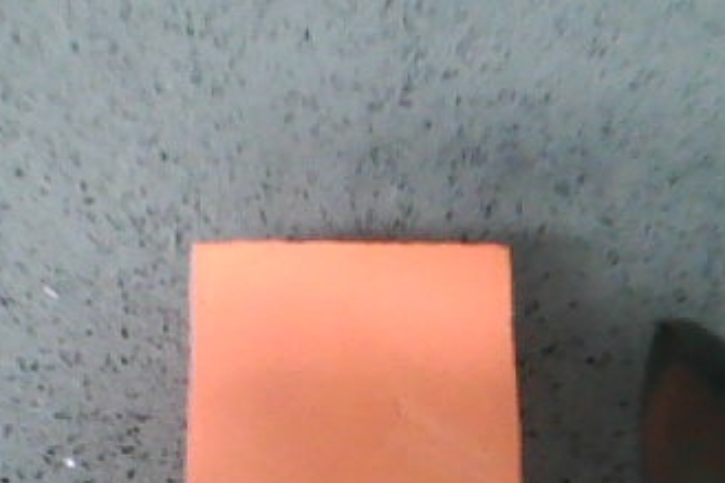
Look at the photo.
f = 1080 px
depth at the orange cube: 18.7 cm
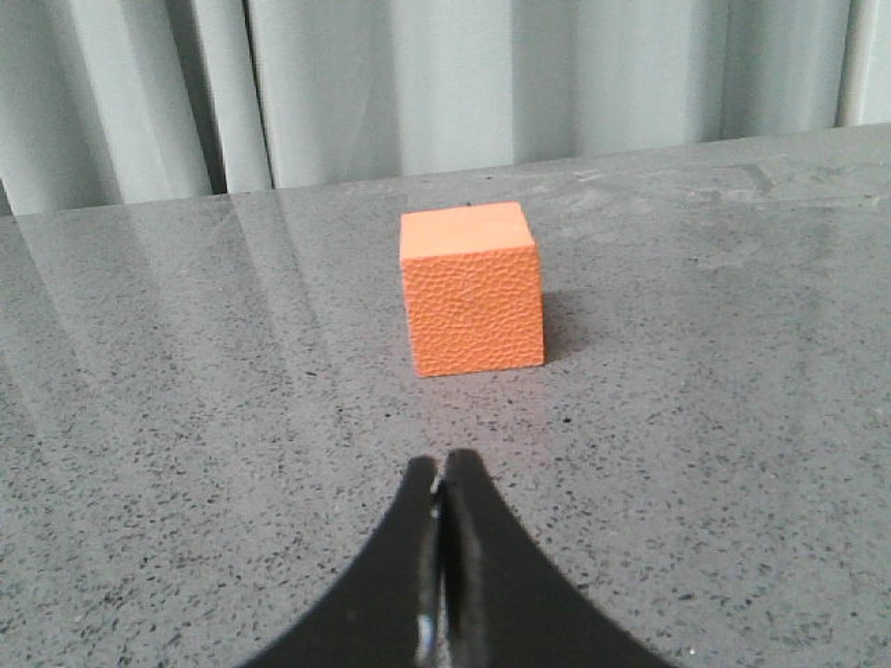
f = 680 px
depth at the orange cube: 28.7 cm
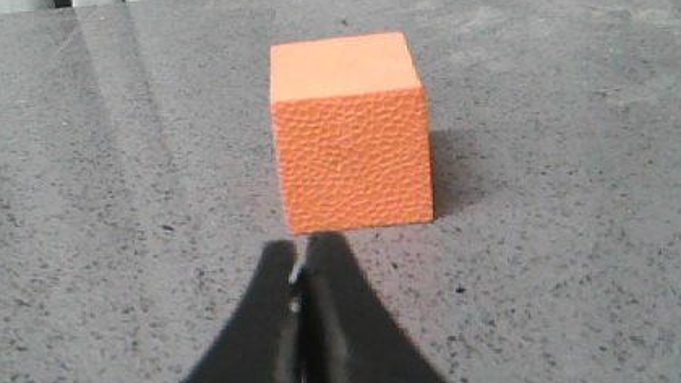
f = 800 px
depth at the orange cube: 29.7 cm
